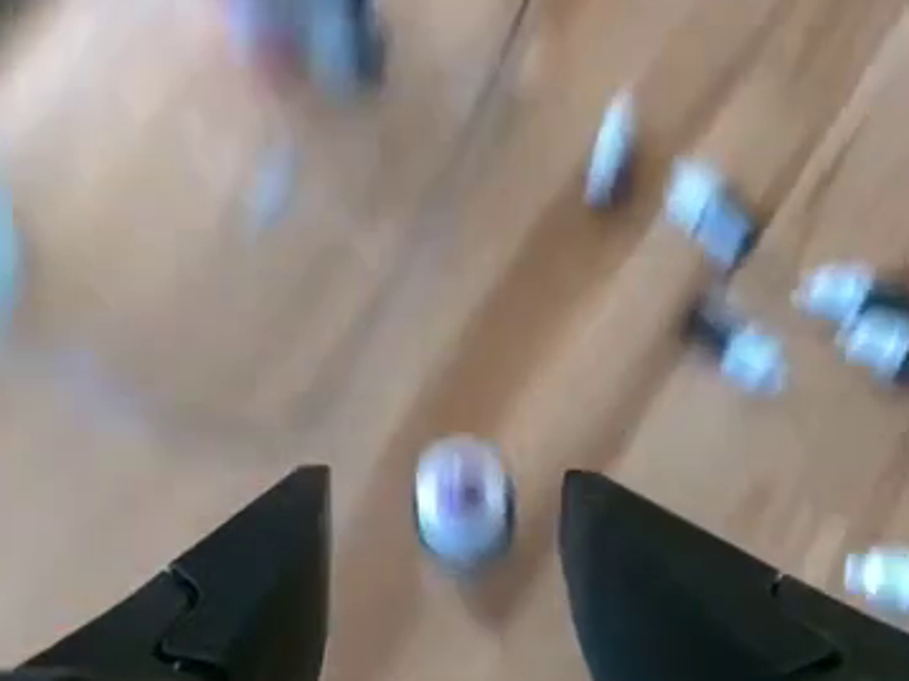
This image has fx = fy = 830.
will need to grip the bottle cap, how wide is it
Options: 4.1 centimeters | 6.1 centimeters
4.1 centimeters
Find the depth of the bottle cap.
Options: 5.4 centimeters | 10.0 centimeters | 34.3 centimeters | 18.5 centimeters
34.3 centimeters
